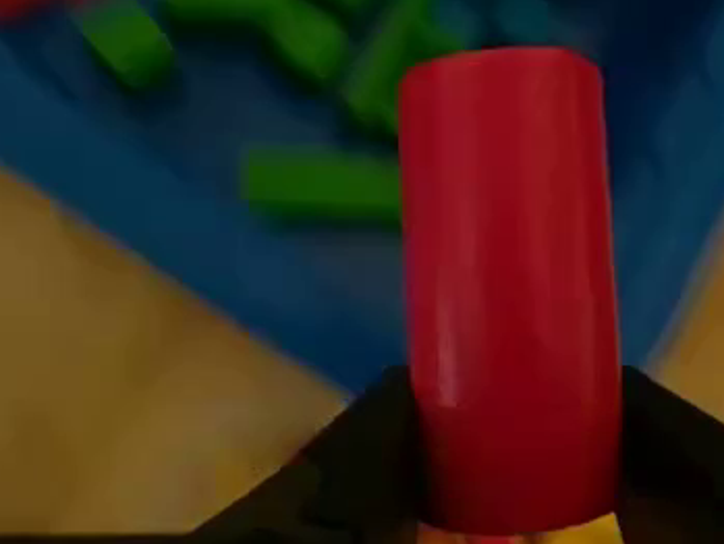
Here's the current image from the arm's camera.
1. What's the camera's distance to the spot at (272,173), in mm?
339
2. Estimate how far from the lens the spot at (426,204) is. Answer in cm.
9.1
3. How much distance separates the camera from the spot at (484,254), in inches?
3.3
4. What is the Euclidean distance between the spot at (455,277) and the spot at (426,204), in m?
0.011
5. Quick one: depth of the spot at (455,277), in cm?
8.7
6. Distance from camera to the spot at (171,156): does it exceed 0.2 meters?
Yes
